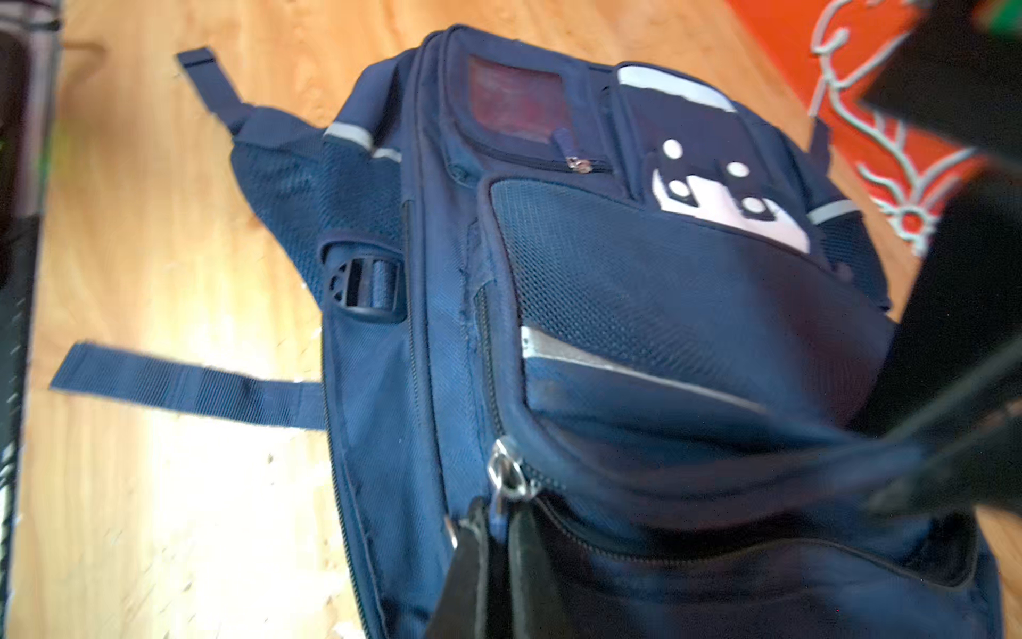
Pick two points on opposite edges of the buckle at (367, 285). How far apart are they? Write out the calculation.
Physical size ≈ 3.5 cm
Edge pixels: (367, 255), (367, 321)
Size in the image = 321 - 255 = 66 px
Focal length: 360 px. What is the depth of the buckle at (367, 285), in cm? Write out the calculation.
Depth = focal length * physical size / size in the image = 360 * 3.5 / 66 = 19.1 cm
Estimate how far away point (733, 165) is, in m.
0.25
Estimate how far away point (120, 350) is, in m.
0.20
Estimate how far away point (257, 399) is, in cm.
20.7
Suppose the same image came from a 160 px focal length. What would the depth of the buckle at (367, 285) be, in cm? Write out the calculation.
Depth = focal length * physical size / size in the image = 160 * 3.5 / 66 = 8.5 cm
